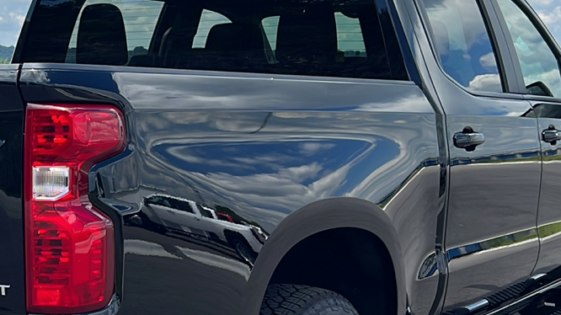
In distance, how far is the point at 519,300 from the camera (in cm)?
508

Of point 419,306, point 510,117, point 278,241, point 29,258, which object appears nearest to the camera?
point 29,258

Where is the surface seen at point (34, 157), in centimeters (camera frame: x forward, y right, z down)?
(238, -56, 0)

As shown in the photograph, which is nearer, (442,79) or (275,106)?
(275,106)

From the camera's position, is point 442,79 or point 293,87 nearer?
point 293,87

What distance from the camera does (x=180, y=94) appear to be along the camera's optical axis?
107 inches

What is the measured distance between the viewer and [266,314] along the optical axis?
121 inches

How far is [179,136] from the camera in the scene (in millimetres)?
2678

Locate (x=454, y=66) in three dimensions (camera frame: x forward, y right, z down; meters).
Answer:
(4.43, 0.69, -0.36)

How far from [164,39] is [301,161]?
5.52ft

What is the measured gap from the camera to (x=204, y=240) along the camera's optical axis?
2689mm

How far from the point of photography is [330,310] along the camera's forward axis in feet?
10.5

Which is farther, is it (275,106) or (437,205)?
(437,205)

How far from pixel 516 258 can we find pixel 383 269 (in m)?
1.27

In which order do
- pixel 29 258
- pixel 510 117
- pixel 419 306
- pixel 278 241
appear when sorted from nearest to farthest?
1. pixel 29 258
2. pixel 278 241
3. pixel 419 306
4. pixel 510 117

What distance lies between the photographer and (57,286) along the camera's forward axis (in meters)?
2.37

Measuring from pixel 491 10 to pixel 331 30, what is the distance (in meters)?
1.04

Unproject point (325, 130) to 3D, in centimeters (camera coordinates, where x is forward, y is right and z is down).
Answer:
(328, 13, -8)

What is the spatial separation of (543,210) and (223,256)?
8.67 feet

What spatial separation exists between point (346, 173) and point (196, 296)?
33.2 inches

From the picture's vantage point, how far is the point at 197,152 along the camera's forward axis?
2730 millimetres

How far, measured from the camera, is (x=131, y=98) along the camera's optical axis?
2.54 metres

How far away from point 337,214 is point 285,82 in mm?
434
